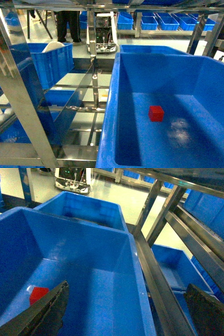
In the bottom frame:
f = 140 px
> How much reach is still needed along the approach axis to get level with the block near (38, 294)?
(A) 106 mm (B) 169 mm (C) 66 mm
B
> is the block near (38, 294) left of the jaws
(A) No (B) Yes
B
